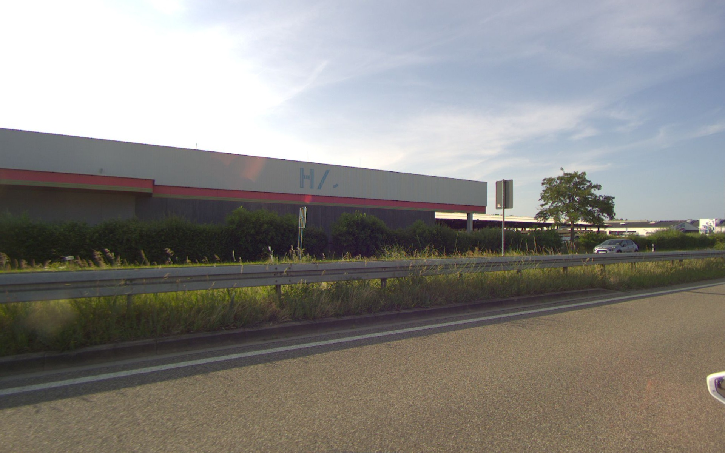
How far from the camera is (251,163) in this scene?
37.2 m

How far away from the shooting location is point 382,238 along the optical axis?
33167 mm

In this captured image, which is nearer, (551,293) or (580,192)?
(551,293)

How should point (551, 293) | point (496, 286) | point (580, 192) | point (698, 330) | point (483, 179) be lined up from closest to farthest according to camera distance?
point (698, 330) → point (496, 286) → point (551, 293) → point (580, 192) → point (483, 179)

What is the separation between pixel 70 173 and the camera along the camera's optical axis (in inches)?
1047

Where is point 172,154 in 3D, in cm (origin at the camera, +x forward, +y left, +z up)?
(3362, 1741, 648)

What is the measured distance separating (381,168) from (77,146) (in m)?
29.4

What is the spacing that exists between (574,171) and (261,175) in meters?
42.1

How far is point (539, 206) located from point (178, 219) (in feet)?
157

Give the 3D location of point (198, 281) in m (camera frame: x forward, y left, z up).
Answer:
(5.18, 2.32, -0.69)

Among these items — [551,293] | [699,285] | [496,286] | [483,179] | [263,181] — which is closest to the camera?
[496,286]

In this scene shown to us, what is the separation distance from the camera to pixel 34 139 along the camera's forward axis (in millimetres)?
28744

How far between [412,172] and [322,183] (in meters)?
12.6

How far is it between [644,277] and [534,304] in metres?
5.78

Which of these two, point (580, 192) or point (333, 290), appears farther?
point (580, 192)

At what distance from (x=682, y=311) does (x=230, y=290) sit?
822 cm

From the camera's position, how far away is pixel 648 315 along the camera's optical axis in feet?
21.6

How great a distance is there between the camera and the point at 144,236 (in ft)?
78.7

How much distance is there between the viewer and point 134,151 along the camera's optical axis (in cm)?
3211

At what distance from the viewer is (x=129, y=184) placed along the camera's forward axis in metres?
28.4

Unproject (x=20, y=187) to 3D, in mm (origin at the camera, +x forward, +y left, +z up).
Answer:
(28480, 26370, 3077)

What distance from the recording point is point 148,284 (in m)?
4.84

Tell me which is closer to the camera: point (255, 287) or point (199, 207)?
point (255, 287)
